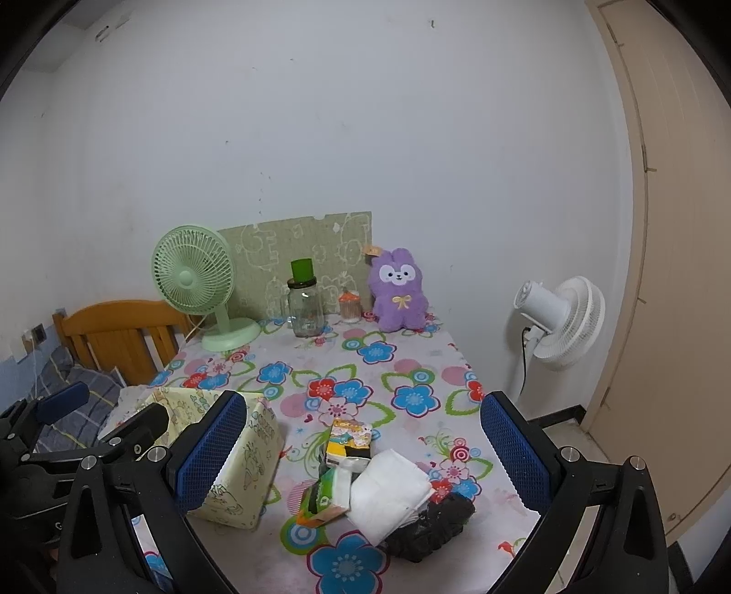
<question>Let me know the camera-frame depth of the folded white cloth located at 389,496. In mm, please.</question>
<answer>It's roughly 229 mm from the lens.</answer>
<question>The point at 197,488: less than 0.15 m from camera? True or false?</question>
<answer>true</answer>
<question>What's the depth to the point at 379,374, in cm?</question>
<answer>Maybe 52.4 cm.</answer>
